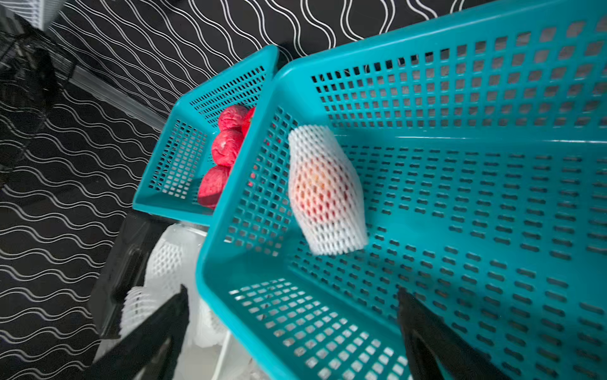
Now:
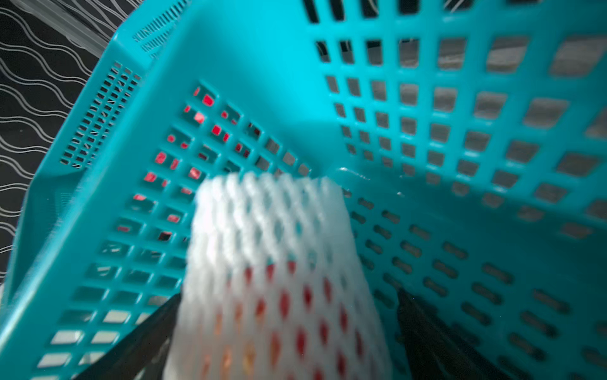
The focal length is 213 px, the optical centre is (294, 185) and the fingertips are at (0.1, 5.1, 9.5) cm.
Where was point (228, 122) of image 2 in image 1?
[287, 119]
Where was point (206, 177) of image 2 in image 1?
[281, 140]
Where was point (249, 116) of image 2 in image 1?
[293, 116]
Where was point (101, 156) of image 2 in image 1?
[252, 135]
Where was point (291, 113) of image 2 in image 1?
[306, 116]
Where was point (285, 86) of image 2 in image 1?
[304, 106]
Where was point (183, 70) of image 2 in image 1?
[274, 103]
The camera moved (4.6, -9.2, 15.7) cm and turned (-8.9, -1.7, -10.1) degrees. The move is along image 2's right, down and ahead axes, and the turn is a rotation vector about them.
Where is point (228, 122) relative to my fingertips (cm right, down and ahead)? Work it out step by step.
Same point in image 1: (287, 119)
Lens distortion: small
Corrected for the turn = (287, 119) rotated by (8.9, 1.7, 10.1) degrees = (309, 81)
Shift in x = 309 - 228 = 81 px
Pixels from centre = 309 - 294 = 15 px
Depth = (focal length * move right - pixels from centre * move ahead) / shift = (213 * 4.6 - 15 * 15.7) / 81 = (979.8 - 235.5) / 81 = 744.3 / 81 = 9.2 cm
Right of the camera = (x - centre x) * depth / focal length = (228 - 294) * 9.2 / 213 = -2.9 cm
Down from the camera = (y - centre y) * depth / focal length = (122 - 185) * 9.2 / 213 = -2.7 cm
Offset = (right, down, depth) - fingertips = (-2.9, -2.7, 9.2) - (0.1, 5.1, 9.5) = (-3.0, -7.8, -0.3) cm
Would the fingertips close on that exact spot? no
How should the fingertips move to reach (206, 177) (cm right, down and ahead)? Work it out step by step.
Same point in image 1: (281, 140)
Lens distortion: small
Corrected for the turn = (281, 140) rotated by (8.9, 1.7, 10.1) degrees = (298, 103)
Shift in x = 298 - 206 = 92 px
Pixels from centre = 298 - 294 = 4 px
Depth = (focal length * move right - pixels from centre * move ahead) / shift = (213 * 4.6 - 4 * 15.7) / 92 = (979.8 - 62.8) / 92 = 917 / 92 = 10.0 cm
Right of the camera = (x - centre x) * depth / focal length = (206 - 294) * 10.0 / 213 = -4.1 cm
Down from the camera = (y - centre y) * depth / focal length = (177 - 185) * 10.0 / 213 = -0.4 cm
Offset = (right, down, depth) - fingertips = (-4.1, -0.4, 10.0) - (0.1, 5.1, 9.5) = (-4.2, -5.5, 0.5) cm
Would the fingertips close on that exact spot? no
